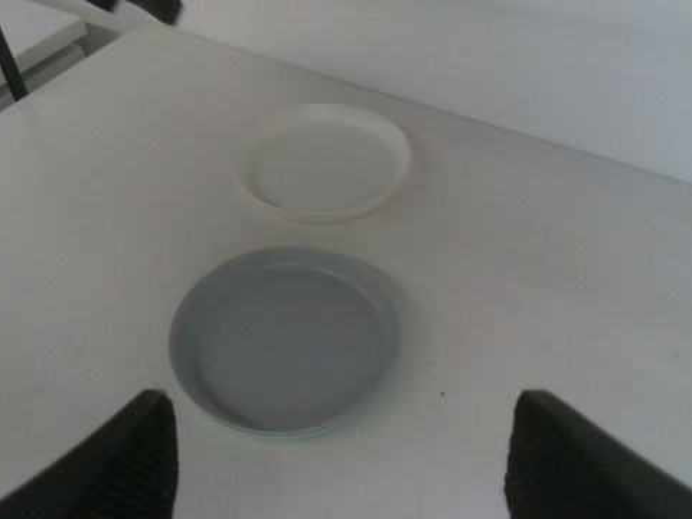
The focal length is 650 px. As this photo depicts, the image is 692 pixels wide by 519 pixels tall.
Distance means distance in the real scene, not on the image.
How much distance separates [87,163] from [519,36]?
1.552 feet

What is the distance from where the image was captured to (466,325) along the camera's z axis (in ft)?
1.787

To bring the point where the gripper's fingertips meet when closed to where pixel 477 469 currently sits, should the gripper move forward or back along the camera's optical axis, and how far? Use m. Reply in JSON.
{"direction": "forward", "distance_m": 0.342}

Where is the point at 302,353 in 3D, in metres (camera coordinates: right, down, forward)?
(-0.035, 0.076, 0.524)

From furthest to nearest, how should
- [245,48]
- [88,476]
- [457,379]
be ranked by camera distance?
1. [245,48]
2. [457,379]
3. [88,476]

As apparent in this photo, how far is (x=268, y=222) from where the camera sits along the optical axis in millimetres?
627

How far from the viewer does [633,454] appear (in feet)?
0.308

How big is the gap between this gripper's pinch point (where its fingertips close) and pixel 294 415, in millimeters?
380

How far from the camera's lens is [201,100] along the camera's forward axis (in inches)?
30.24

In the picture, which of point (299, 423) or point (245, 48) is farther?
point (245, 48)

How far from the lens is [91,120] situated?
0.755 m

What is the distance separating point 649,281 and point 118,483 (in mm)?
560

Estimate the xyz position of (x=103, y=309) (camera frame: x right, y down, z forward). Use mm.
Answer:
(-214, 44, 566)

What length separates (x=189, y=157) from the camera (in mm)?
699

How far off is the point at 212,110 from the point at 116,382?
0.363 meters

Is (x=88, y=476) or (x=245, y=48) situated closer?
(x=88, y=476)

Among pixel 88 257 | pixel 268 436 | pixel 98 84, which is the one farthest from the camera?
pixel 98 84

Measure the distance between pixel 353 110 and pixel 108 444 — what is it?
0.646 meters

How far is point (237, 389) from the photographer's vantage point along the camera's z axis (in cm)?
50.4

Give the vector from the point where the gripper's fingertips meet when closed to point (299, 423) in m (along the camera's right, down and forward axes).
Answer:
(-0.035, 0.090, 0.365)

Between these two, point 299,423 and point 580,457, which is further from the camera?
point 299,423

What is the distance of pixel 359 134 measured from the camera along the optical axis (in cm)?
70.2

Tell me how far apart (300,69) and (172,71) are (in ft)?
0.532

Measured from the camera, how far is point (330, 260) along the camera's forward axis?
0.576 meters

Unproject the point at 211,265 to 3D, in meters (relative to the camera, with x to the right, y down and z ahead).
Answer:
(-0.124, 0.006, 0.596)

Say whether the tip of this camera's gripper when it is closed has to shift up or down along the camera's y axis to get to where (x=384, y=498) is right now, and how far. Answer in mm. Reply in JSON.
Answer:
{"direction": "down", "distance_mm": 131}

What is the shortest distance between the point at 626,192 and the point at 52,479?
2.104ft
